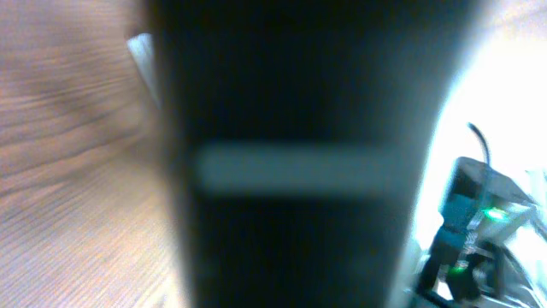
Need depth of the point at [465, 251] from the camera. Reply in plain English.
The distance between the lens and the point at [465, 251] is 220 mm.

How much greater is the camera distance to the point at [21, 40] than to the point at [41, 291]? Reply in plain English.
The front-to-back separation from the point at [41, 291] back to the point at [21, 40] is 36 mm.

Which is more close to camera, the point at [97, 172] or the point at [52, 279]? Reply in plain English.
Of the point at [97, 172] and the point at [52, 279], nearest the camera position is the point at [52, 279].

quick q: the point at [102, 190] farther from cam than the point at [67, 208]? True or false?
True.

